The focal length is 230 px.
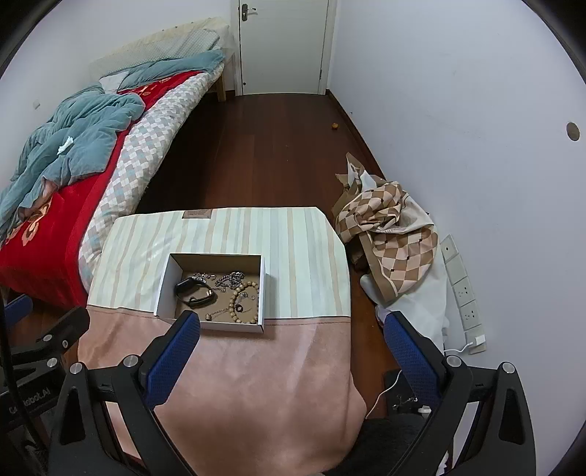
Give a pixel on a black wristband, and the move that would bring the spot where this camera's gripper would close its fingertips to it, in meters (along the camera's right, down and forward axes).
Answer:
[194, 292], offset (-0.189, 0.048, 0.274)

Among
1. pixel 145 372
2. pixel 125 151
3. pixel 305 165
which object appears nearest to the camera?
pixel 145 372

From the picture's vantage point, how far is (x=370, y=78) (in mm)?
1059

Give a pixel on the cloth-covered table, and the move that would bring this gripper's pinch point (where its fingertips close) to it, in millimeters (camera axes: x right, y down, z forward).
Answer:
(256, 366), offset (-60, 164, 215)

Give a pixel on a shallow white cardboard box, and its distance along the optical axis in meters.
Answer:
(163, 289), 0.341 meters

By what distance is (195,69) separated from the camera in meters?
1.123

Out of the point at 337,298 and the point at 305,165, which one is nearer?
the point at 337,298

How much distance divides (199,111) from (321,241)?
198.9 centimetres

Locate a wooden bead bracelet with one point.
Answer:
(244,302)

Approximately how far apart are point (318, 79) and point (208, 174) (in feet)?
5.268

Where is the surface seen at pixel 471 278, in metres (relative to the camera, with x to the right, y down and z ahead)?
(0.604, 0.099, 0.574)

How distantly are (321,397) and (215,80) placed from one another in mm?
1886

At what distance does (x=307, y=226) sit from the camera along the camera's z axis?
0.494m

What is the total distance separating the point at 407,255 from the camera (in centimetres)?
73.7

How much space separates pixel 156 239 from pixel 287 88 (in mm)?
2194

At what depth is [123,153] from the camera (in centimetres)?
59.3

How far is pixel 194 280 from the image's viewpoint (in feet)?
1.288

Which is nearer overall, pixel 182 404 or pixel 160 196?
pixel 182 404

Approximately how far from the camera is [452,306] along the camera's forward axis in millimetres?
657

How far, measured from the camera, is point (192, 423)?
0.275m

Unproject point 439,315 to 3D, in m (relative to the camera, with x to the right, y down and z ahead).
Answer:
(0.509, 0.230, 0.630)
